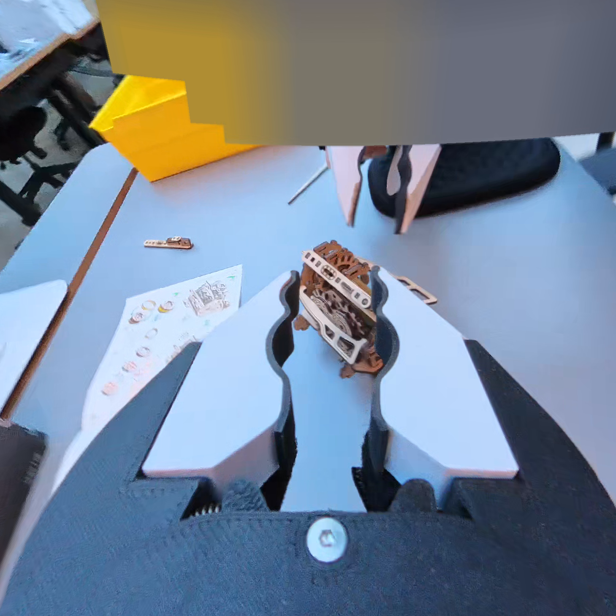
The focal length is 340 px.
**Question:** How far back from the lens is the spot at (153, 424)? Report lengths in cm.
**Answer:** ~7.5 cm

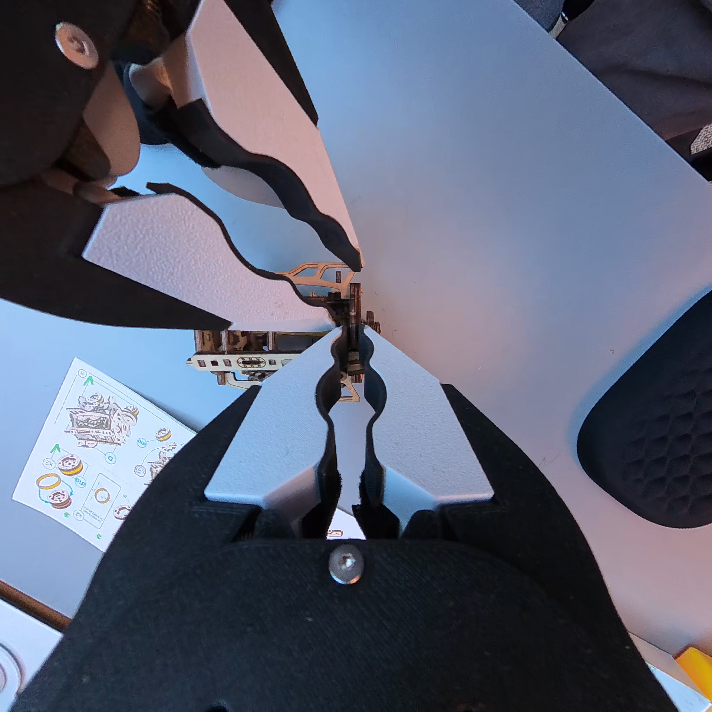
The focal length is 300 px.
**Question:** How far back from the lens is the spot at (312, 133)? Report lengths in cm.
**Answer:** ~10.1 cm

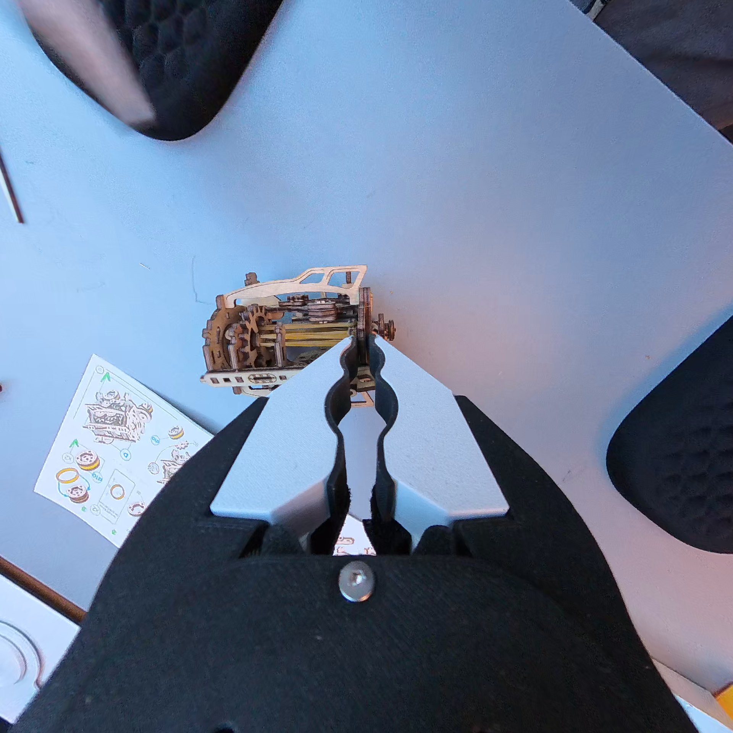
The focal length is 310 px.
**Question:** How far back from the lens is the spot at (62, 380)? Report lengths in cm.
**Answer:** ~24.0 cm

